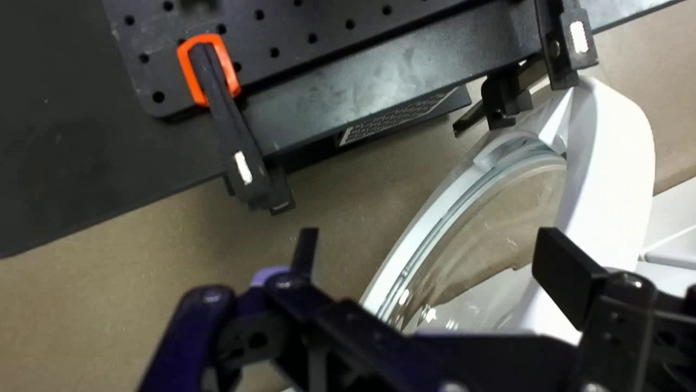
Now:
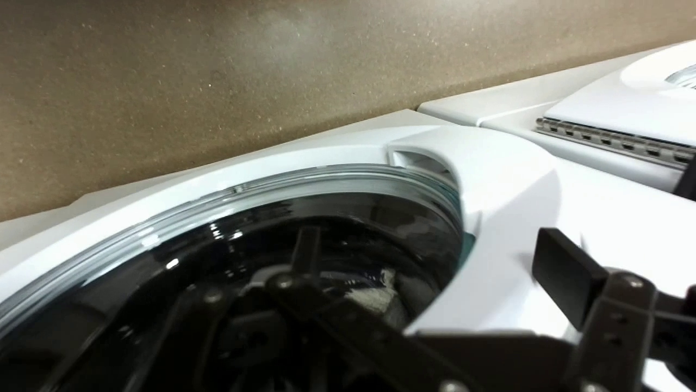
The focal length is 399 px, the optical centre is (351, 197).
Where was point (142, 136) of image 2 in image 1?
hidden
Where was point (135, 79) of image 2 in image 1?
[331, 272]
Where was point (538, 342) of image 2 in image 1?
on the gripper
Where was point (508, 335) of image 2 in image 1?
on the gripper
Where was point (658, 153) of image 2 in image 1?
out of view
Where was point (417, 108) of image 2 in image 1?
hidden
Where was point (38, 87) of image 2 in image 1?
hidden
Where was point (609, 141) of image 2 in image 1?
out of view
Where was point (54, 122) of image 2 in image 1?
hidden
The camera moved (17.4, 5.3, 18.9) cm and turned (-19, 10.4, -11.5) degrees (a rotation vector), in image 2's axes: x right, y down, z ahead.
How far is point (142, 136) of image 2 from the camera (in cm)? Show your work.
In image 1: hidden, so can't triangulate
Estimated depth ≈ 76.6 cm
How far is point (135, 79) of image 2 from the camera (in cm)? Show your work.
In image 1: (331, 272)
Lens distortion: small
Corrected for the turn = (331, 272) rotated by (19, -10.4, 11.5) degrees = (255, 126)
Shift in x = 255 - 135 = 120 px
Pixels from centre = 255 - 351 = -96 px
Depth = (focal length · move right - pixels from centre · move ahead) / shift = (399 · 17.4 - (-96) · 18.9) / 120 = (6942.6 - (-1814.4)) / 120 = 8757 / 120 = 73.0 cm
